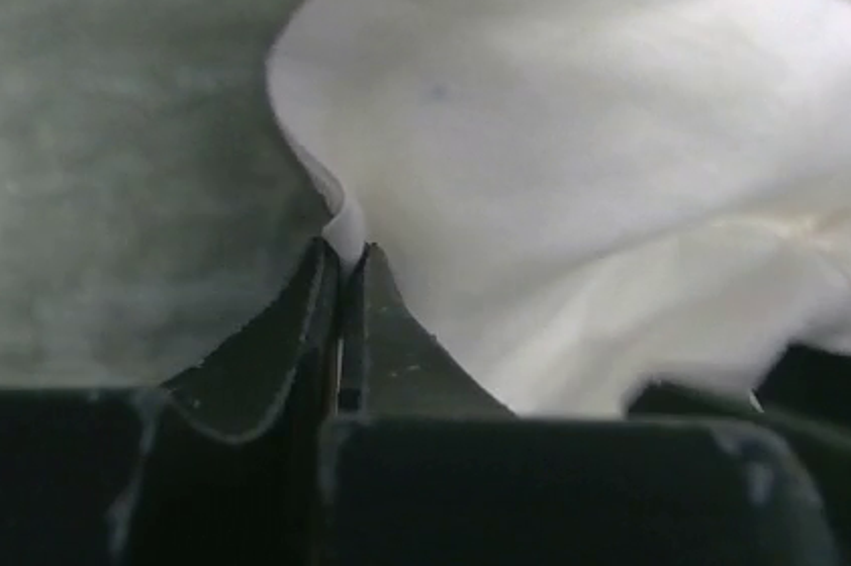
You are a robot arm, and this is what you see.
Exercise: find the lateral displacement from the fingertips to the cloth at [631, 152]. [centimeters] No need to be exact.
5cm right
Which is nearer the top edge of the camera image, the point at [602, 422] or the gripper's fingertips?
the gripper's fingertips
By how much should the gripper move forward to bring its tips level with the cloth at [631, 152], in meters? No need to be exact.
0.02m
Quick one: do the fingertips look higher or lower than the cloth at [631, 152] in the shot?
lower
